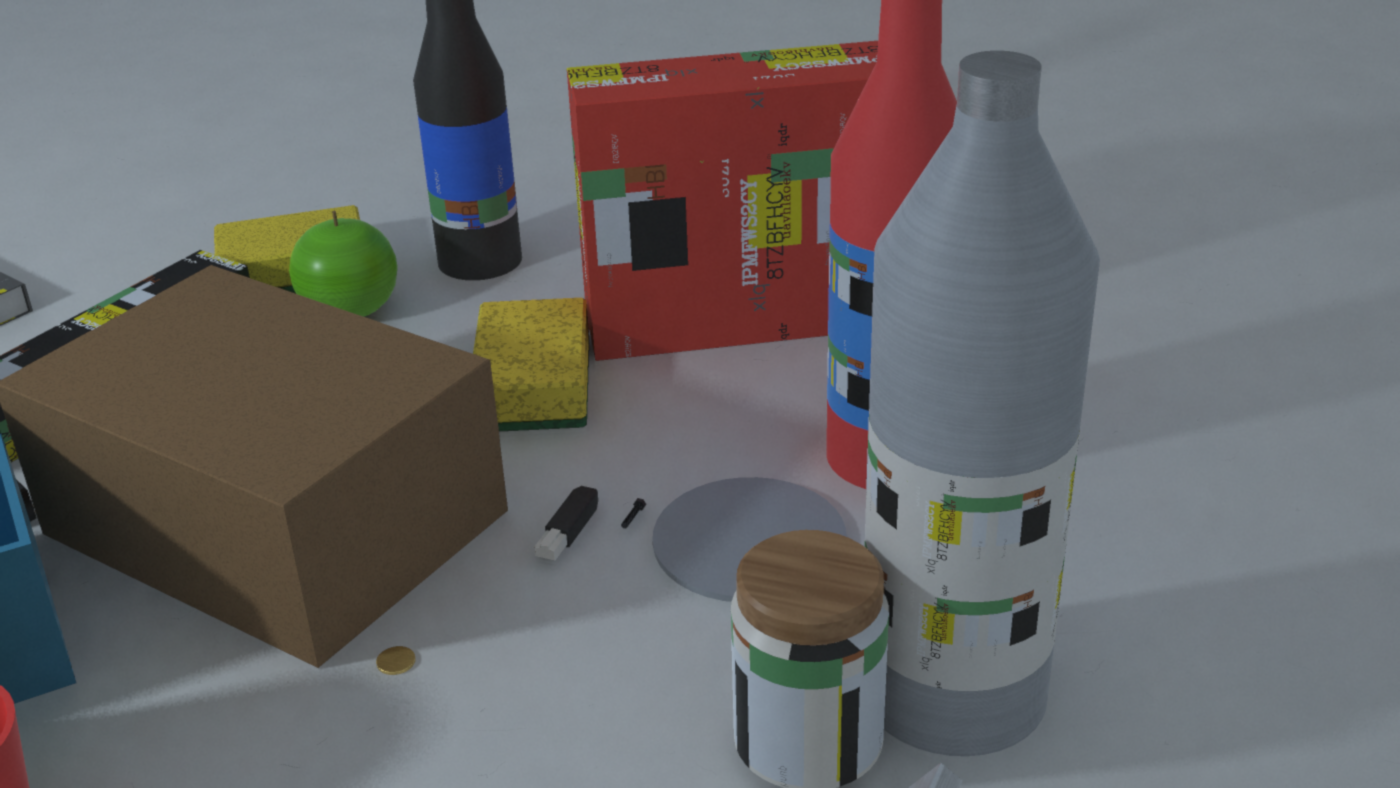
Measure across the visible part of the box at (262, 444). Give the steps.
Actual span ~ 24.0 cm
Edges: (61, 347), (466, 544)
Apparent span = sqrt((466 - 61)**2 + (544 - 347)**2) = 450 px
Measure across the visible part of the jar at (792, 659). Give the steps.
Actual span ~ 6.5 cm
Edges: (732, 659), (886, 659)
Apparent span = 886 - 732 = 154 px
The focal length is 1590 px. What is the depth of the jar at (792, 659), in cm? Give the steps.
Distance = focal length * actual span / apparent span = 1590 * 6.5 / 154 = 67.1 cm
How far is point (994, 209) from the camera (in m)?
0.59
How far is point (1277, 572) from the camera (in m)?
0.82
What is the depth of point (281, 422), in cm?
78.6
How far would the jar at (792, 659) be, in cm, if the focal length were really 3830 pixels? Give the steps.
Distance = focal length * actual span / apparent span = 3830 * 6.5 / 154 = 161.7 cm
